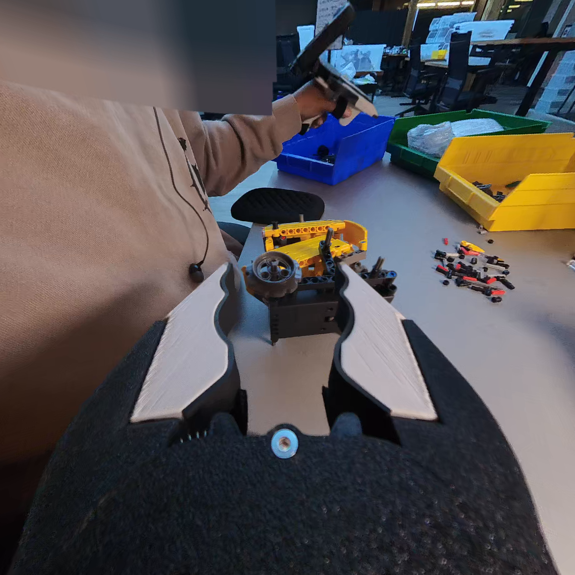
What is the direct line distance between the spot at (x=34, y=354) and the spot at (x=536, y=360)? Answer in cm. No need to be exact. 44 cm
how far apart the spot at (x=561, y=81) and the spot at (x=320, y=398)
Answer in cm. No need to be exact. 690 cm
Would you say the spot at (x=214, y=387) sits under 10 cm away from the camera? Yes
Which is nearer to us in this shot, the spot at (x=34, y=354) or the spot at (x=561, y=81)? The spot at (x=34, y=354)
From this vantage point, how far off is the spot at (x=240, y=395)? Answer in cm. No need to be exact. 23 cm
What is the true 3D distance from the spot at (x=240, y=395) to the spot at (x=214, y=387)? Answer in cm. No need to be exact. 18 cm
